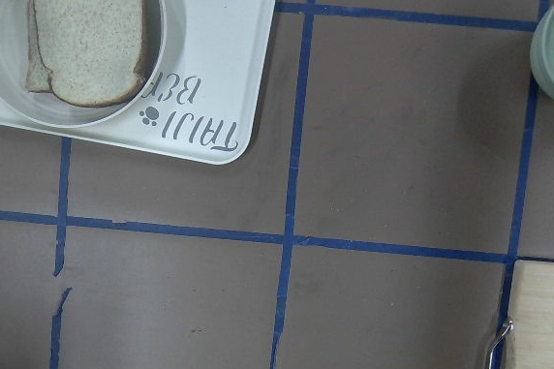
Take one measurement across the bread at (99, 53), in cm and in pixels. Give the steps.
Real size ≈ 10.6 cm
Edges: (39, 53), (144, 53)
Apparent size = 144 - 39 = 105 px
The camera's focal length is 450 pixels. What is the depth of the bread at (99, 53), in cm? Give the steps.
Distance = focal length × real size / apparent size = 450 × 10.6 / 105 = 45.4 cm
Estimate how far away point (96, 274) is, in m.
0.492
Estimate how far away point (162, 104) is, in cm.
47.6
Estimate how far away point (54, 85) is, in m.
0.451
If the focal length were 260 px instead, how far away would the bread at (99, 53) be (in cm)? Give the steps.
Distance = focal length × real size / apparent size = 260 × 10.6 / 105 = 26.2 cm
